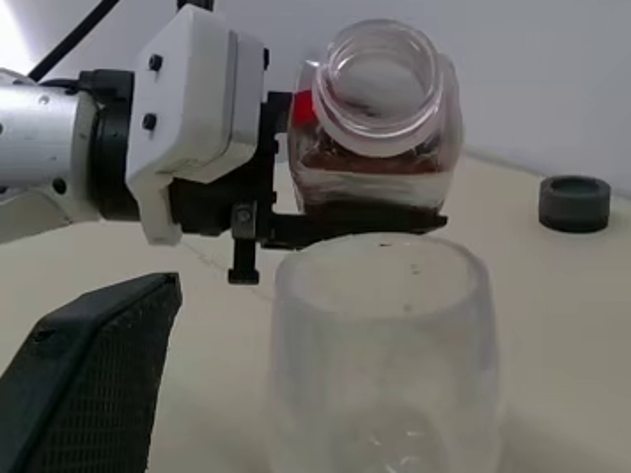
**What's the camera depth reading for the drink seen at (371, 169)?**
about 22.3 cm

**Depth to pixel (117, 461), please.**
about 7.8 cm

**Find the distance between pixel (185, 116) and the camera.**
about 20.3 cm

**Which is more close to camera, pixel (78, 351) or pixel (66, 176)?**
pixel (78, 351)

**How far into the scene is pixel (210, 155), counting from the camera?**
about 20.9 cm

**Say the depth of pixel (117, 349).**
about 7.9 cm

**Estimate how far from the lens pixel (107, 392) is.**
about 7.6 cm

